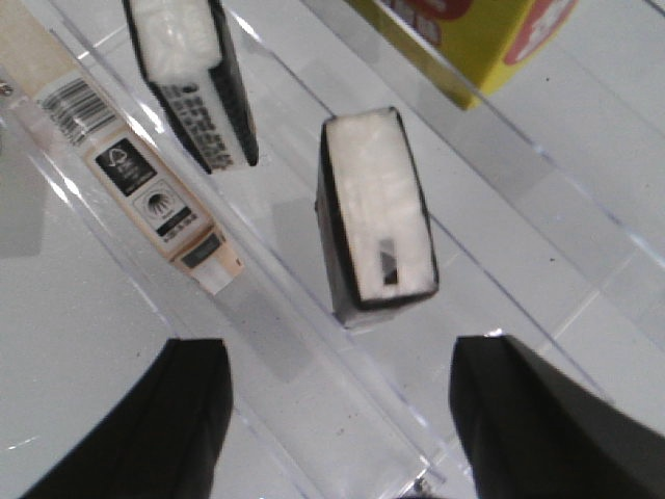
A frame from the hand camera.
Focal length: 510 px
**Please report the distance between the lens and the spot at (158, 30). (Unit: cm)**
I'd say 15.1cm.

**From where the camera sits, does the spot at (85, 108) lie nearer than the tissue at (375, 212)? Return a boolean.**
False

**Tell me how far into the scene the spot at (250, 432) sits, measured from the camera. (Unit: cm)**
That's 26.1cm.

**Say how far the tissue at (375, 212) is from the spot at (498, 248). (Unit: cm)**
17.8cm

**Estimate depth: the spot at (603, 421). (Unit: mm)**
The spot at (603, 421) sits about 77mm away.

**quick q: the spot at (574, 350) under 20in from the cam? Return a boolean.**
True

